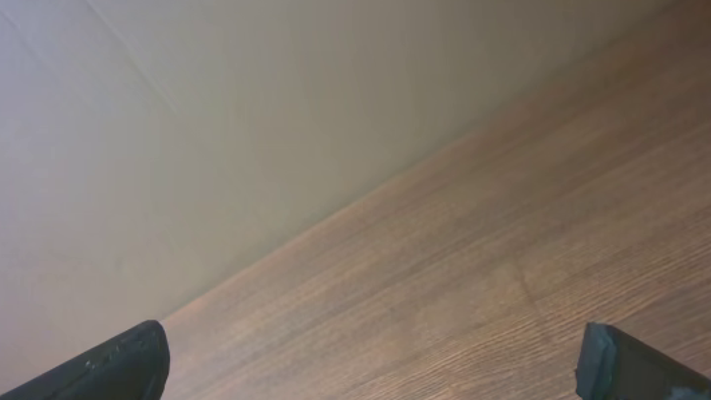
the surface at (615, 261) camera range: 295mm
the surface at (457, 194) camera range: 490mm
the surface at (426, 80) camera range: 581mm
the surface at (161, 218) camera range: 671mm
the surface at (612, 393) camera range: 83mm
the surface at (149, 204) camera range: 659mm
